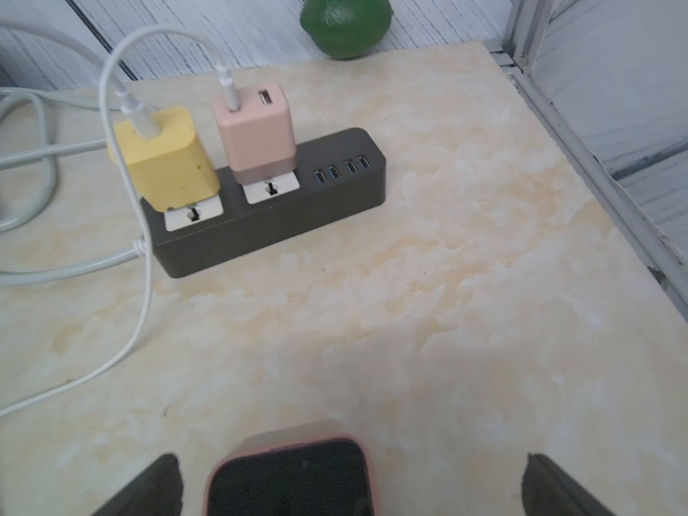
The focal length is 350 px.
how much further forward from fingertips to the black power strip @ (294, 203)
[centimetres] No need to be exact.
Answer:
14 centimetres
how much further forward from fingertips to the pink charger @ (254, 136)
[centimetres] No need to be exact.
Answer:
13 centimetres
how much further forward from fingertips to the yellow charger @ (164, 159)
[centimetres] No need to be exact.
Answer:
11 centimetres
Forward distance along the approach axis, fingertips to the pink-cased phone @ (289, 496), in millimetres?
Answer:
26 millimetres
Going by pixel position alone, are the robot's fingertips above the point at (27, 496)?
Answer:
yes
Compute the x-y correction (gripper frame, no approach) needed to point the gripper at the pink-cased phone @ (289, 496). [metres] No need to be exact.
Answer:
left by 0.03 metres; down by 0.06 metres
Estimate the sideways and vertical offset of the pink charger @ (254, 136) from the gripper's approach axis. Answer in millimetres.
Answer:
left by 56 millimetres; up by 61 millimetres
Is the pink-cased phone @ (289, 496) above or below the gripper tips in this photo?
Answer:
below
